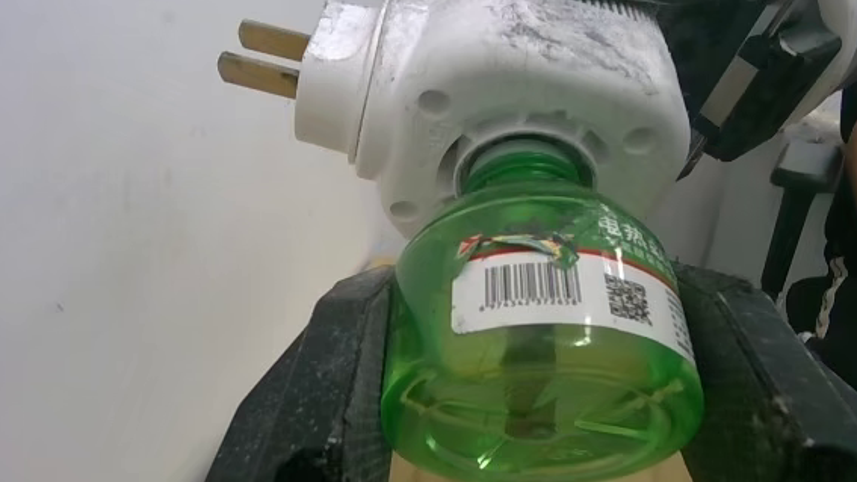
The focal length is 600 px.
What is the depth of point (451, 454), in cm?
7.9
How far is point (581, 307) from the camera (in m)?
0.064
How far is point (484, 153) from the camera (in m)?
0.096
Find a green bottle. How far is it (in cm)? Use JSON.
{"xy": [543, 367], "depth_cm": 6.2}
